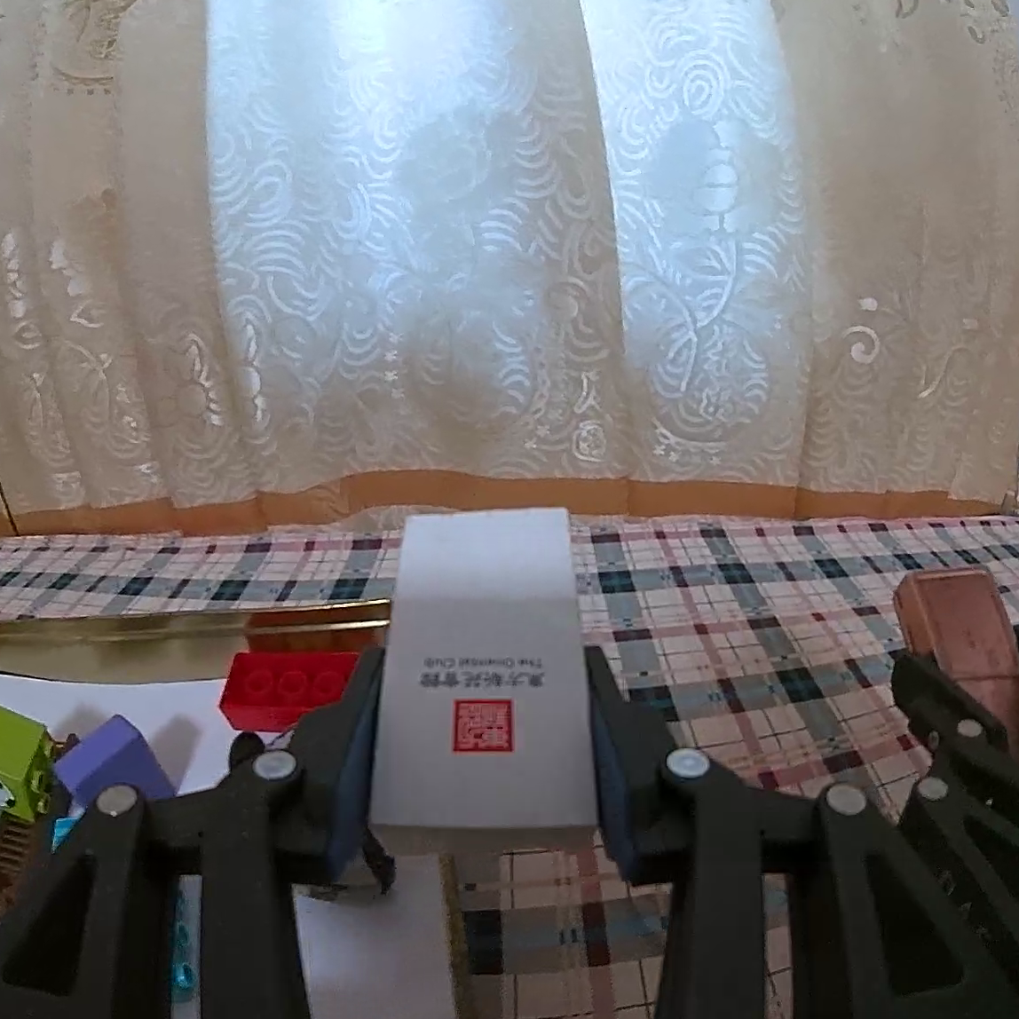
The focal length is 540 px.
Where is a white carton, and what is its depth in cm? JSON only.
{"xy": [484, 761], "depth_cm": 9.0}
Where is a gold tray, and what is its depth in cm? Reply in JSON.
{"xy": [114, 648], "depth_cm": 22.5}
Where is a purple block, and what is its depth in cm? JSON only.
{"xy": [114, 753], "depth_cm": 15.3}
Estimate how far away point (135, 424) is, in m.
0.373
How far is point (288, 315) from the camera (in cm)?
33.1
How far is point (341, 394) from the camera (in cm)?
37.8
